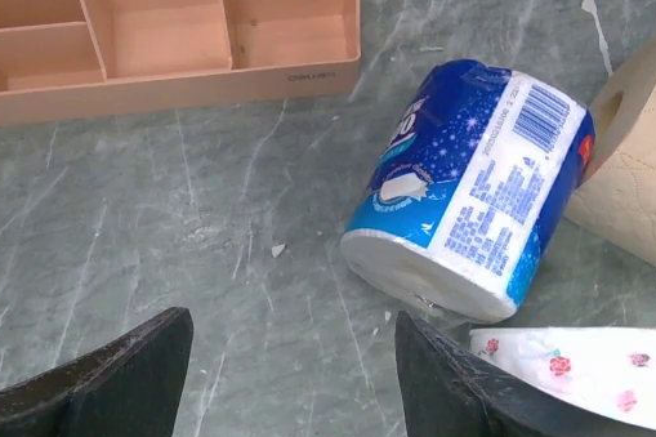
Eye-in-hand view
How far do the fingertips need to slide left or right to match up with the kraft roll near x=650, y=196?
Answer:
right: 17.6 cm
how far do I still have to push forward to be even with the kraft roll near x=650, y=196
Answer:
11.6 cm
